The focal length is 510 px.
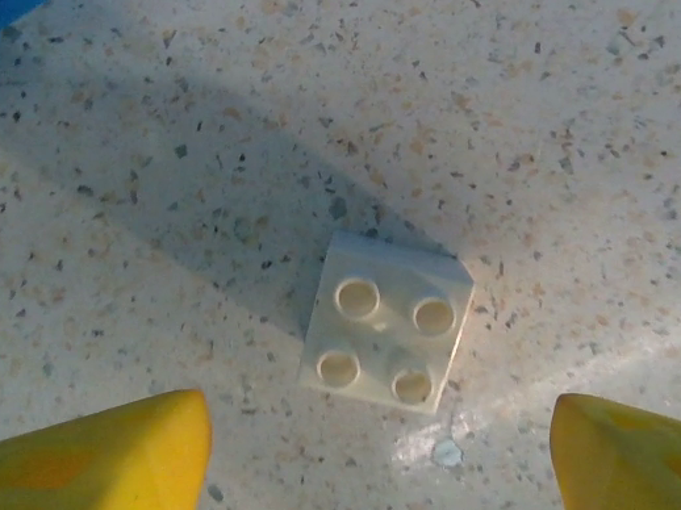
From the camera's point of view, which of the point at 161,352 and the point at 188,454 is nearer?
the point at 188,454

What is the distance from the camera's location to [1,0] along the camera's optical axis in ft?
0.293

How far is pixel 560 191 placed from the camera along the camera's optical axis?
0.117m

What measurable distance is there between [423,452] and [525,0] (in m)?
0.114

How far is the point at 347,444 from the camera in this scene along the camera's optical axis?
13.7 centimetres

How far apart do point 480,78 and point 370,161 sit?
0.031m

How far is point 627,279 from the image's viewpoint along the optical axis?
4.77 inches

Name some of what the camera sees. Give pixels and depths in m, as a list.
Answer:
- table [635, 116]: 0.112 m

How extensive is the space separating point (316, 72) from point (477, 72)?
1.44 inches

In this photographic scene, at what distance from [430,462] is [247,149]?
0.307 feet

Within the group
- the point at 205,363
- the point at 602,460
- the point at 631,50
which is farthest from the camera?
the point at 205,363

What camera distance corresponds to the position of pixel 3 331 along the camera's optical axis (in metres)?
0.136

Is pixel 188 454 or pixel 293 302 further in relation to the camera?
pixel 293 302

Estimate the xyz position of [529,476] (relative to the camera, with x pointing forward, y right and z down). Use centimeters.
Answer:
(13.6, 5.1, 5.9)

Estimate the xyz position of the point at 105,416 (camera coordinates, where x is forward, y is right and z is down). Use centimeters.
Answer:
(8.2, -3.6, 2.5)

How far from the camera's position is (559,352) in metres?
0.127

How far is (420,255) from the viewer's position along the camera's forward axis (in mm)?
117

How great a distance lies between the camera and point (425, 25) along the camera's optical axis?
11.0 cm
